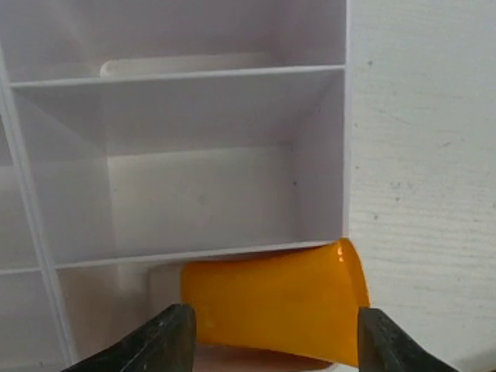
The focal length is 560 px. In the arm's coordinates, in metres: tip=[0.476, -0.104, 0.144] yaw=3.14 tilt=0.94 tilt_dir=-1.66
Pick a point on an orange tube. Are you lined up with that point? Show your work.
Orange tube: at (273, 301)
Going straight down, the gripper lands at: (262, 311)
Offset right in the image ≈ 0.004 m
Offset up in the image ≈ 0.003 m
Image right, in the arm's axes = (cos(yaw), sin(yaw)) = (cos(3.14), sin(3.14)) = (-1.000, 0.002)
Image up, in the arm's axes = (-sin(yaw), cos(yaw)) = (-0.002, -1.000)
Move = offset right × image right + offset up × image up = 0.004 × (-1.000, 0.002) + 0.003 × (-0.002, -1.000) = (-0.004, -0.003) m
Target = tip + move = (0.476, -0.104) + (-0.004, -0.003) = (0.472, -0.107) m
Length of the move = √((-0.004)² + (-0.003)²) = 0.005 m
Lined up (within 0.02 m)? 0.005 < 0.02, so yes
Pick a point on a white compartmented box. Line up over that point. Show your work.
White compartmented box: at (23, 98)
Going straight down, the gripper lands at: (262, 311)
Offset right in the image ≈ -0.070 m
Offset up in the image ≈ 0.063 m
Image right, in the arm's axes = (cos(yaw), sin(yaw)) = (cos(3.14), sin(3.14)) = (-1.000, 0.002)
Image up, in the arm's axes = (-sin(yaw), cos(yaw)) = (-0.002, -1.000)
Move = offset right × image right + offset up × image up = -0.070 × (-1.000, 0.002) + 0.063 × (-0.002, -1.000) = (0.070, -0.063) m
Target = tip + move = (0.476, -0.104) + (0.070, -0.063) = (0.546, -0.167) m
Length of the move = √(0.070² + (-0.063)²) = 0.094 m
Lined up before the move (within 0.02 m)? 0.094 ≥ 0.02, so no
